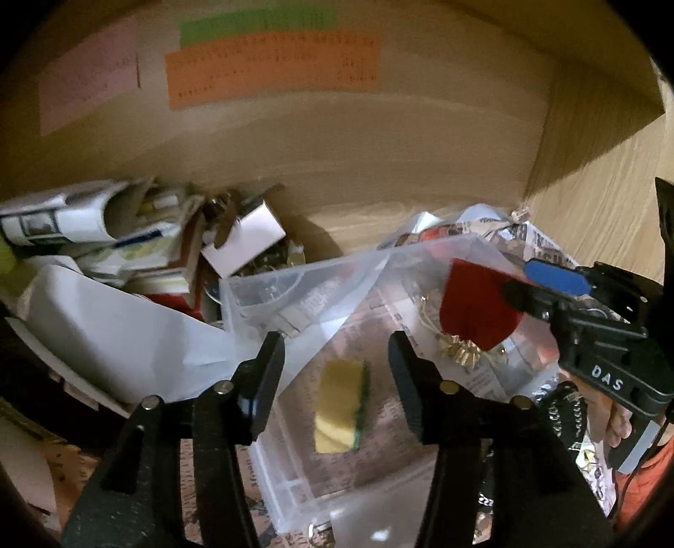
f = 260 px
> Distance of point (x=145, y=336) from the lens, in centimetres?
15 centimetres.
> Estimate how far from the lens point (x=415, y=229) is. I need it in centimetres.
36 centimetres.
> Distance between point (x=337, y=347) and point (x=432, y=382) please
I need it in centimetres.
15 centimetres.
> Along the optical axis, what's the offset from point (x=138, y=348) to point (x=186, y=232), in centimetres?
4 centimetres.
> Compute the depth of point (x=337, y=347) in camera coordinates. I need it in centimetres.
23 centimetres.
> Tell which is farther away: point (x=432, y=382) or point (x=399, y=276).
Point (x=399, y=276).
